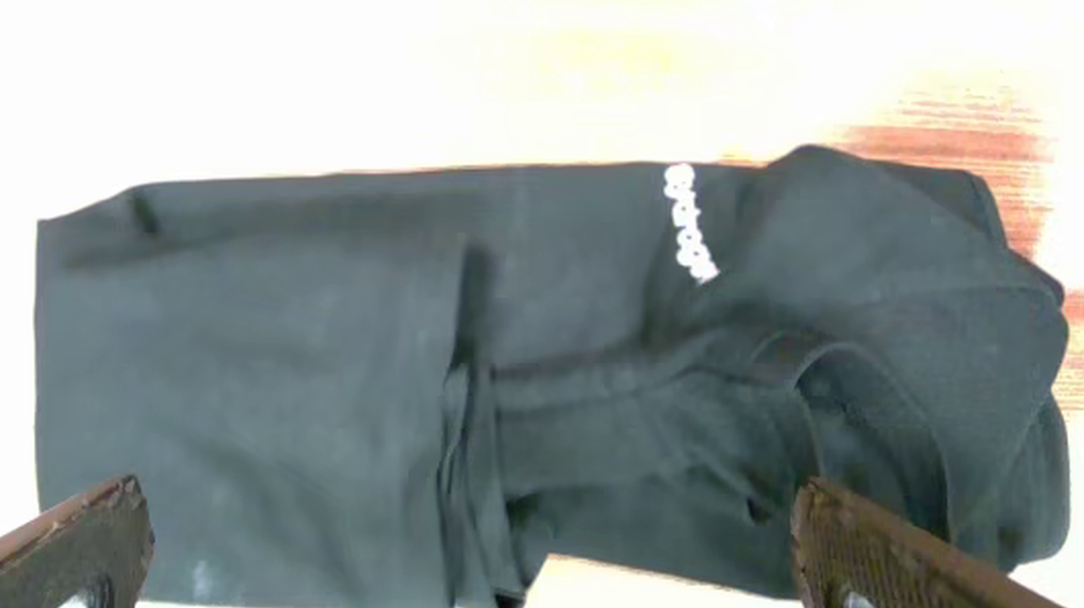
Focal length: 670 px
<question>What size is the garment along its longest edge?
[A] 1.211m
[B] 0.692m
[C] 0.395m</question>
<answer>[C] 0.395m</answer>
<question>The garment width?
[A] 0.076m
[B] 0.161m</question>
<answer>[B] 0.161m</answer>
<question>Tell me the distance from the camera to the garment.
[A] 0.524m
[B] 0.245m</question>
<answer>[B] 0.245m</answer>
